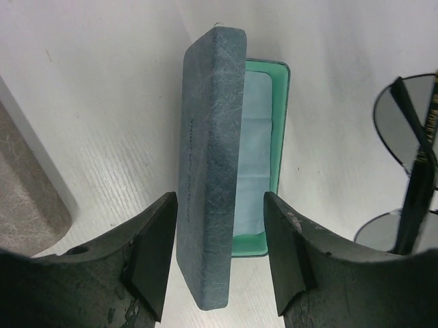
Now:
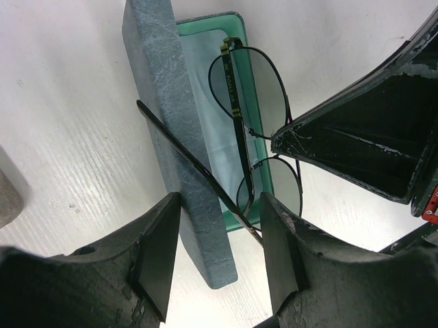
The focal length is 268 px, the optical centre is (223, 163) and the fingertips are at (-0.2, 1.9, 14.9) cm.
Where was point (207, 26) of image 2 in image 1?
[256, 68]
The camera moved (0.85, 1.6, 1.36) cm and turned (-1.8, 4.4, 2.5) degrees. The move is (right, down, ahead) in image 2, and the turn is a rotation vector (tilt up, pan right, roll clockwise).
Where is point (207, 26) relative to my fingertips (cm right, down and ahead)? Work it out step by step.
Match in image 1: (256, 68)
Lens distortion: small
With the camera's turn undone = (256, 68) rotated by (1.8, -4.4, -2.5) degrees = (231, 58)
Disparity in y = 58 - 26 = 32 px
Pixels from centre = 58 - 163 = -105 px
Depth = (focal length · move down - pixels from centre · move ahead) / disparity = (268 · 1.6 - (-105) · 1.36) / 32 = (428.8 - (-142.8)) / 32 = 571.6 / 32 = 17.9 cm
Right of the camera = (x - centre x) · depth / focal length = (207 - 223) · 17.9 / 268 = -1.1 cm
Down from the camera = (y - centre y) · depth / focal length = (26 - 163) · 17.9 / 268 = -9.2 cm
From the fingertips = (right, down, depth) - fingertips = (-1.1, -9.2, 17.9) - (-0.2, 1.9, 14.9) = (-0.9, -11.1, 3.0) cm
Is that point where the fingertips would close? no
